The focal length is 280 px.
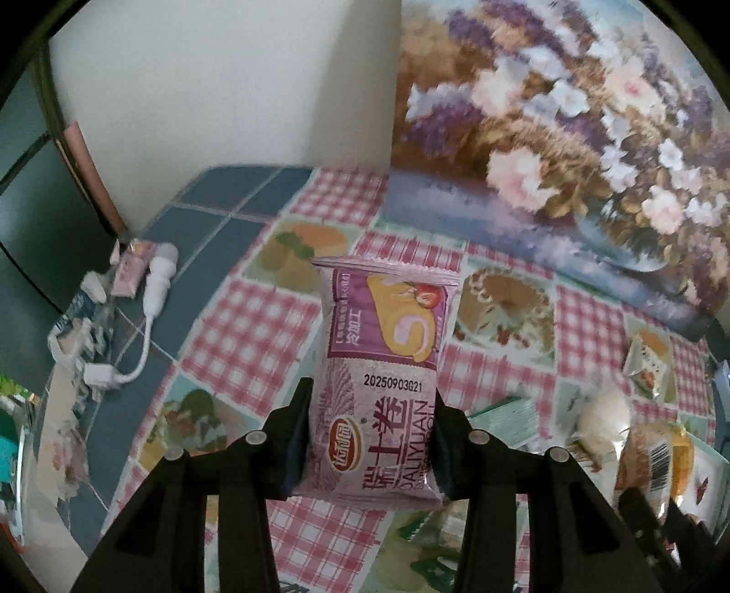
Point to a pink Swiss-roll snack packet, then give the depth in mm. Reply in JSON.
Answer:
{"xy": [383, 365], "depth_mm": 88}

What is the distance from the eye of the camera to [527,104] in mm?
187

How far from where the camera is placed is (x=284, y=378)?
0.793 feet

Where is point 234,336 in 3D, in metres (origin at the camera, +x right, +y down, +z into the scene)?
(-0.134, 0.025, 0.267)

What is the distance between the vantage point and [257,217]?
0.371 m

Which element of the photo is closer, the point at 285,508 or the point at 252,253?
the point at 285,508

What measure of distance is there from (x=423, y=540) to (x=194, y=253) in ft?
1.408

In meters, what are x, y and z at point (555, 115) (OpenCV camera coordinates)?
(0.195, -0.202, 0.180)

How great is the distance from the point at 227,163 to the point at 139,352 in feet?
1.429

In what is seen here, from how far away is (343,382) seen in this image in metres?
0.087

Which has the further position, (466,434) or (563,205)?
(563,205)

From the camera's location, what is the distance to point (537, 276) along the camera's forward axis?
0.290 metres

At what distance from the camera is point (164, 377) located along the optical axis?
243mm

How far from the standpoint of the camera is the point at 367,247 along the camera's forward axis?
0.322 meters

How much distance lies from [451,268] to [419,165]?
0.410 feet

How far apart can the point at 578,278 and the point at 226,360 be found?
1.394ft

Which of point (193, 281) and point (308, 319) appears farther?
point (193, 281)

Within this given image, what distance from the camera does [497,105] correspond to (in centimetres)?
20.3
